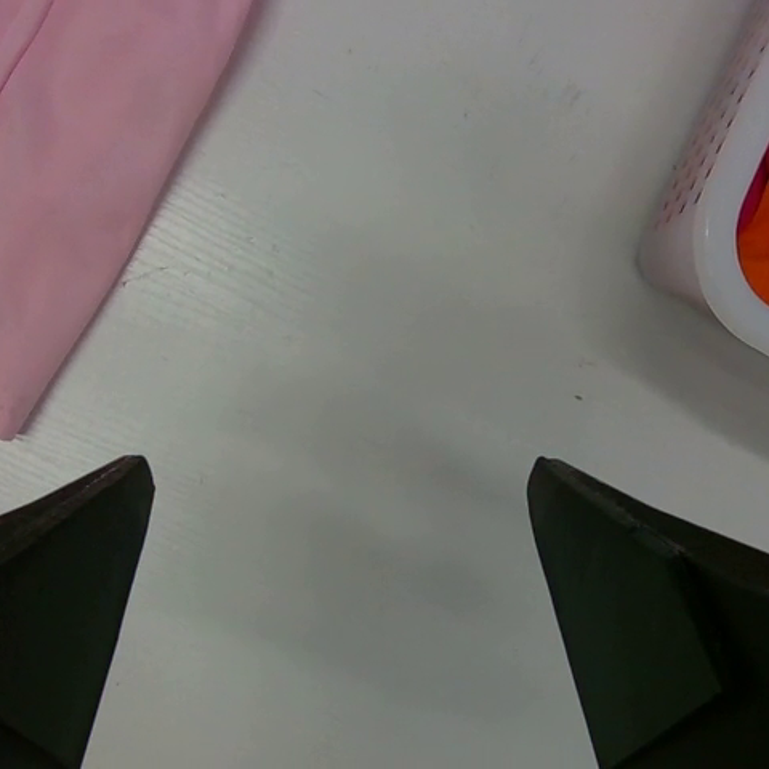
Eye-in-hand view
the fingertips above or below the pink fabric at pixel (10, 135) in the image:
Below
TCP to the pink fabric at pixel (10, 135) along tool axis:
16.1 cm
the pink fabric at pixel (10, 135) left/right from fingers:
Left 13.5 cm
